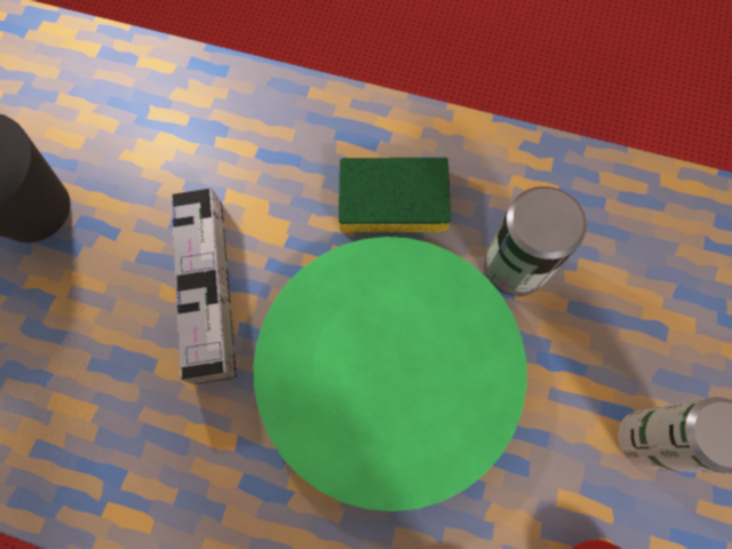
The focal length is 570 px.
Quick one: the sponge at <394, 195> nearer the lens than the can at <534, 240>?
No.
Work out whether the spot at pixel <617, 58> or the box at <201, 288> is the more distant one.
The spot at pixel <617, 58>.
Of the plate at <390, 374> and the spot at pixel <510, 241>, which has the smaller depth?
The spot at pixel <510, 241>.
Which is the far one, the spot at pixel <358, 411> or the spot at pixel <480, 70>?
The spot at pixel <480, 70>.
